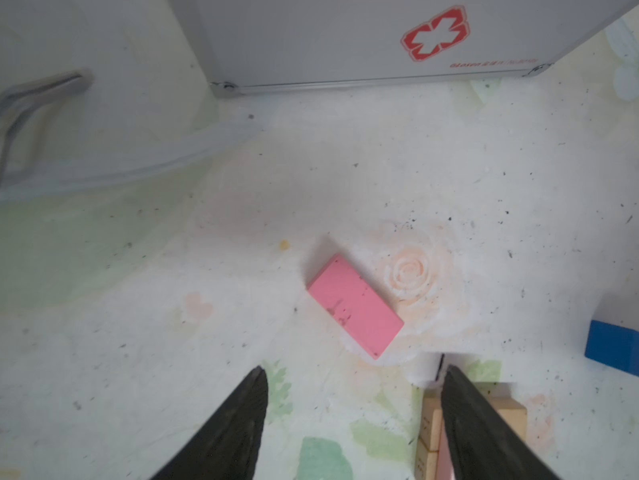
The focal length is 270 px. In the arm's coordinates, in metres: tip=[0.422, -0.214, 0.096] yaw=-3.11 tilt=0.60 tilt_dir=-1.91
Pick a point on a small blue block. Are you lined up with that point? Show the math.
Small blue block: pixel (620, 347)
Going straight down, the gripper lands at: (323, 327)
Gap right in the image ~ 0.221 m
Gap up in the image ~ -0.023 m
Image right, in the arm's axes = (cos(yaw), sin(yaw)) = (cos(-3.11), sin(-3.11)) = (-1.000, -0.032)
Image up, in the arm's axes = (-sin(yaw), cos(yaw)) = (0.032, -1.000)
Move = gap right * image right + gap up * image up = 0.221 * (-1.000, -0.032) + (-0.023) * (0.032, -1.000) = (-0.222, 0.016) m
New position = tip + move = (0.422, -0.214) + (-0.222, 0.016) = (0.200, -0.198) m
Distance to move = sqrt((-0.222)**2 + 0.016**2) = 0.223 m
Lined up (within 0.02 m)? 0.223 >= 0.02, so no
